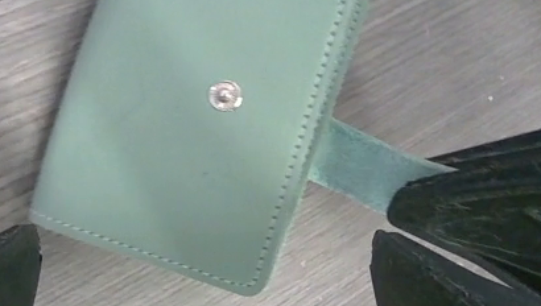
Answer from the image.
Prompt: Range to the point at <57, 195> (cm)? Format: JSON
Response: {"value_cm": 16.1}

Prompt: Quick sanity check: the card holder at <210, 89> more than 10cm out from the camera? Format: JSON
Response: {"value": true}

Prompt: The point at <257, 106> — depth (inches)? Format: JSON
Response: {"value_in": 6.2}

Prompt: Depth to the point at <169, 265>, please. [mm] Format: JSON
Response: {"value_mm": 156}

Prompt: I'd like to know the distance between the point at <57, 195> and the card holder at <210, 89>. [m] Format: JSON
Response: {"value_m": 0.054}

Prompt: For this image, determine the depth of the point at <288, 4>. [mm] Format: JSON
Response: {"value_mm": 158}

